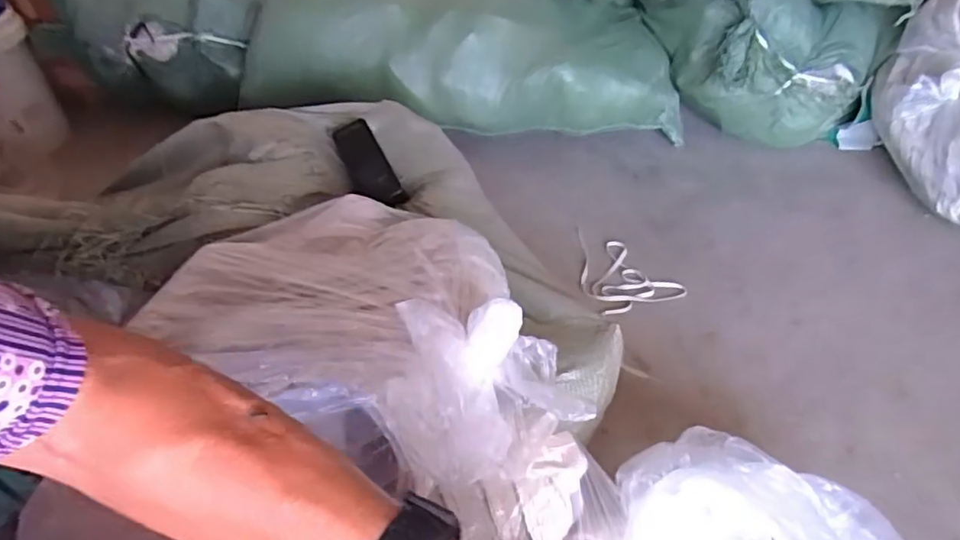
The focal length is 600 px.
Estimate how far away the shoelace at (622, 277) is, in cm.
107.9
